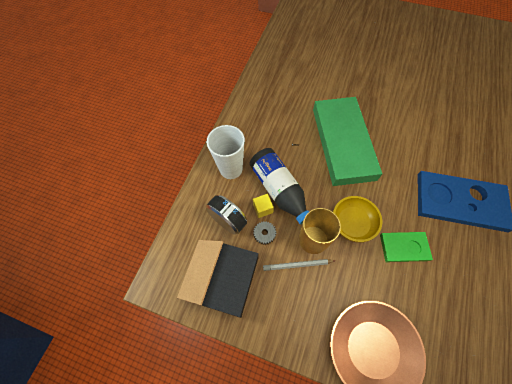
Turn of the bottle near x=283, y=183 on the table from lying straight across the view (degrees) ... 59
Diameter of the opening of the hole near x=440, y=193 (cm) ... 5.1
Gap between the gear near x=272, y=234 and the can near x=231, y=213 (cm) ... 1.9
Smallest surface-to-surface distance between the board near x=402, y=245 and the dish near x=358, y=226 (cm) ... 0.8
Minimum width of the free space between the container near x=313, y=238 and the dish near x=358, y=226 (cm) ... 1.6
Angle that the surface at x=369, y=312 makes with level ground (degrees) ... 32
